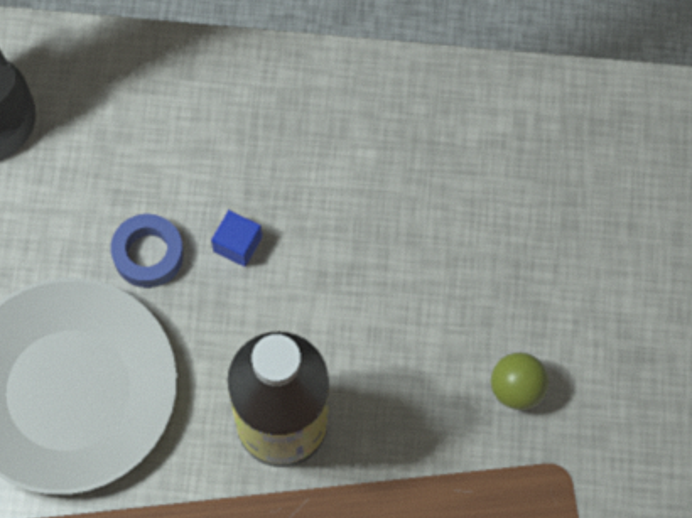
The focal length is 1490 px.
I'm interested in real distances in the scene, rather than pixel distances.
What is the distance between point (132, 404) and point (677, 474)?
1.335 ft

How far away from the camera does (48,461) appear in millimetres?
1087

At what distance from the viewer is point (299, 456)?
3.522 ft

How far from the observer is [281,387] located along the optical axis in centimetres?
95.5

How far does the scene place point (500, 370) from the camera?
3.574 ft

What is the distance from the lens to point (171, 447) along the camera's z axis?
3.613ft

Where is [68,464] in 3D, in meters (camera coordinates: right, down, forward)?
(-0.203, 0.150, 1.085)

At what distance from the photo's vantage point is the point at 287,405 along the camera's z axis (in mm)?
967

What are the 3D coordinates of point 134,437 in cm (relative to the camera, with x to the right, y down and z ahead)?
(-15.5, 13.1, 108.9)

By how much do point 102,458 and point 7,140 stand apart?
0.848 feet

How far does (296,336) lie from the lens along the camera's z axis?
1.00 meters

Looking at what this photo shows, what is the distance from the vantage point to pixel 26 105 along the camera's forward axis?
3.791ft

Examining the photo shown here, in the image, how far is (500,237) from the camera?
1.16 meters

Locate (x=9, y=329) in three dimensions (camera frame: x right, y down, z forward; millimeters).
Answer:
(-253, 53, 1116)
